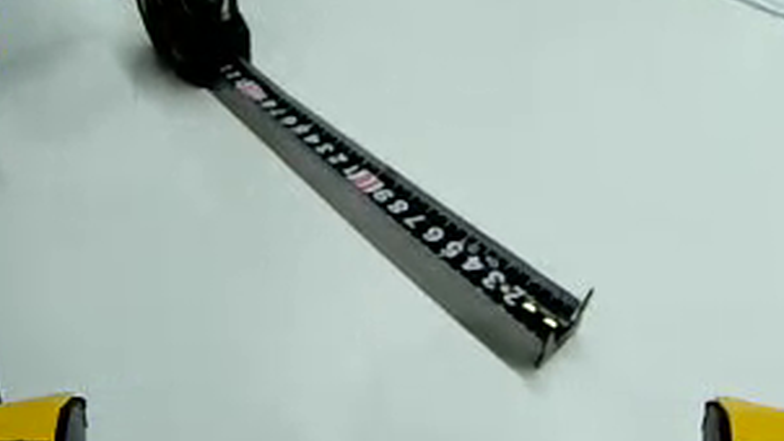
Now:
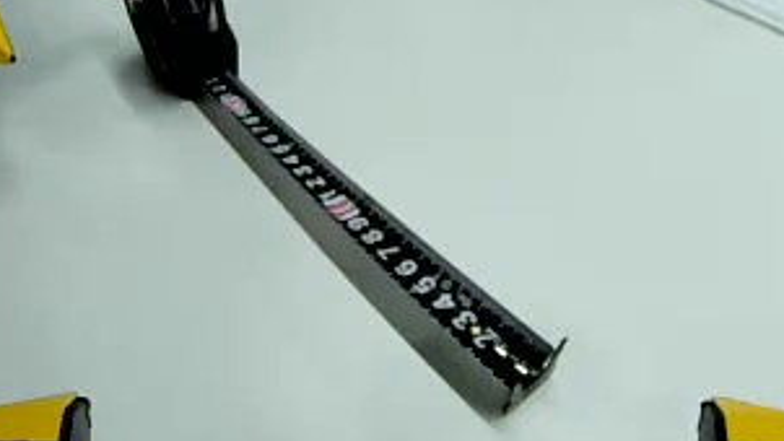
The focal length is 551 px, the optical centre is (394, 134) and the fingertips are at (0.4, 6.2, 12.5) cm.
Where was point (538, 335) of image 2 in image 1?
[565, 290]
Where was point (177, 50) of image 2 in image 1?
[191, 39]
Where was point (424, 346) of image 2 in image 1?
[456, 307]
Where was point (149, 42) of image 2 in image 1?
[161, 33]
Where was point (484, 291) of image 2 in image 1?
[509, 252]
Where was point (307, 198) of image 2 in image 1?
[332, 174]
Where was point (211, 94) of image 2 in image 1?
[226, 81]
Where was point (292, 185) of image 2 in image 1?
[315, 163]
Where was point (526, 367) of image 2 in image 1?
[555, 320]
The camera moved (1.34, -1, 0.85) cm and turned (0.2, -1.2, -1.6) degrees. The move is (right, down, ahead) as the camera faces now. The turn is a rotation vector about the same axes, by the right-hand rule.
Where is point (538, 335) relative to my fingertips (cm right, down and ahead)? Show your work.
Same point in image 1: (565, 290)
Lens distortion: too large to triangulate
Depth by eye ≈ 17.0 cm
Right of the camera ≈ 4.8 cm
Down from the camera ≈ 6.7 cm
Offset = (right, down, depth) - fingertips = (4.8, 6.7, 17.0) - (0.4, 6.2, 12.5) = (4.4, 0.5, 4.5) cm
Between the fingers? no
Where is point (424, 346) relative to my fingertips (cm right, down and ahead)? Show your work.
Same point in image 1: (456, 307)
Lens distortion: small
Without the rotation = (456, 307) rotated by (-0.2, 1.2, 1.6) degrees = (463, 311)
Disparity in x = 463 - 424 = 39 px
Pixels from centre = 463 - 394 = 69 px
Depth = (focal length * move right - pixels from centre * move ahead) / disparity = (551 * 1.34 - 69 * 0.85) / 39 = (738.34 - 58.65) / 39 = 679.69 / 39 = 17.4 cm
Right of the camera ≈ 1.0 cm
Down from the camera ≈ 7.1 cm
Offset = (right, down, depth) - fingertips = (1.0, 7.1, 17.4) - (0.4, 6.2, 12.5) = (0.6, 0.9, 4.9) cm
Between the fingers? no
